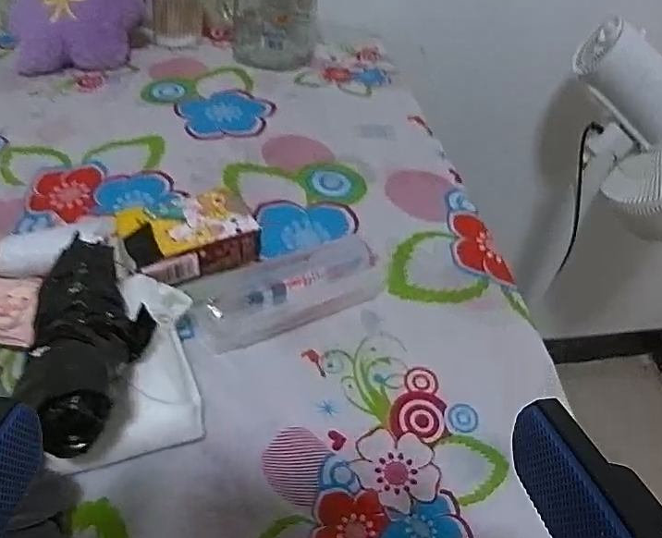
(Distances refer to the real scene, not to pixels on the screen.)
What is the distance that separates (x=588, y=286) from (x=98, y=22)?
100.8 centimetres

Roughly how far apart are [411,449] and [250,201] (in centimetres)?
19.7

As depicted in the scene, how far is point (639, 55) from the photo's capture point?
552 mm

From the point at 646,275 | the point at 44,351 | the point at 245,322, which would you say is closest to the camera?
the point at 44,351

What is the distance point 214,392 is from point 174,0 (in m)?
0.443

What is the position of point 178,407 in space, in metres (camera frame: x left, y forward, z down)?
(0.062, 0.225, 0.058)

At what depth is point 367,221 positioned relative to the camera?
0.369 meters

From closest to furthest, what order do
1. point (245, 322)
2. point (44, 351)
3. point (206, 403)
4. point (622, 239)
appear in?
1. point (44, 351)
2. point (206, 403)
3. point (245, 322)
4. point (622, 239)

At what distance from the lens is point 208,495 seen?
218 mm

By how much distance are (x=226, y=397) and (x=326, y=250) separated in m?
0.095

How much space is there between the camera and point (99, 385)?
18.1 cm

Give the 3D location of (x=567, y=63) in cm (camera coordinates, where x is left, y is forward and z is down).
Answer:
(-34.6, 73.2, -28.9)

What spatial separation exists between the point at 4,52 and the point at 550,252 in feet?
2.997

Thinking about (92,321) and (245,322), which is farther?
(245,322)

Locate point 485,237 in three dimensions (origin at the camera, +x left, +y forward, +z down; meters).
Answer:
(-0.104, 0.373, -0.021)

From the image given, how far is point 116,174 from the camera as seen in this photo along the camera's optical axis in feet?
1.235

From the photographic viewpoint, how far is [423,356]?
0.289 metres

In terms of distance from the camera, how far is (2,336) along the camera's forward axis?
0.241 m

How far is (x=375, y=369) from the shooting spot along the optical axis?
0.279m

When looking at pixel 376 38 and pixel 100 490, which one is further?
pixel 376 38

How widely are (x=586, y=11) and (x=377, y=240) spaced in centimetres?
57.5

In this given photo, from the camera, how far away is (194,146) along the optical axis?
0.413 m
